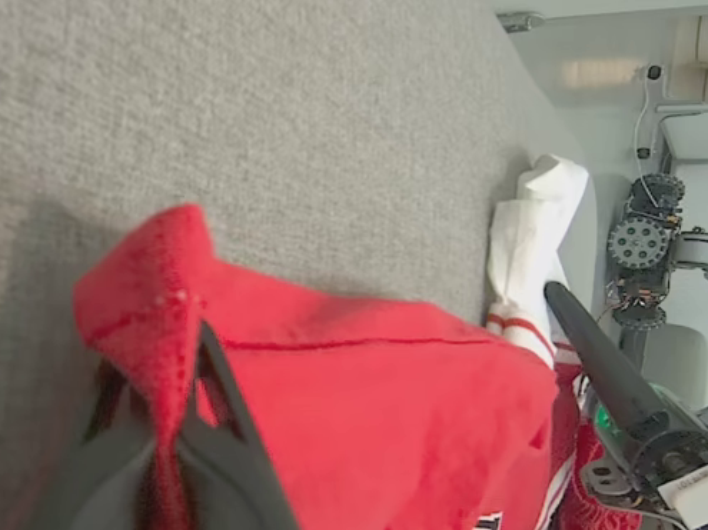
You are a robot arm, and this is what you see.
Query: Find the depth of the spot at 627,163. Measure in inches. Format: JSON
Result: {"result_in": 105}
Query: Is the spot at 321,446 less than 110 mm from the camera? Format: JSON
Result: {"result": false}
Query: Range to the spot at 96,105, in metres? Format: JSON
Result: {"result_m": 0.11}
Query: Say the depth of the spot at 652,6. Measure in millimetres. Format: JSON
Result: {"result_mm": 808}
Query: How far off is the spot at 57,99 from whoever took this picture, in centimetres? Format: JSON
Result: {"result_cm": 10}
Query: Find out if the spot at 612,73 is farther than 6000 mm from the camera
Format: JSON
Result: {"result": false}
